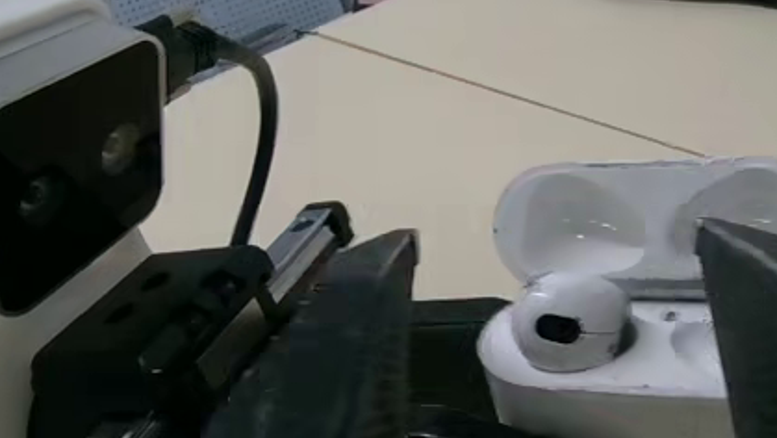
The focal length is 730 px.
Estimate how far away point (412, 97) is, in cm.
51.8
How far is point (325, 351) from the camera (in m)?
0.068
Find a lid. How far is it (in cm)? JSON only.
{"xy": [618, 221], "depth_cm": 11.6}
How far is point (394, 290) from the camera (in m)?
0.082
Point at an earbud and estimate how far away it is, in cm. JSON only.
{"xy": [568, 314], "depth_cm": 10.8}
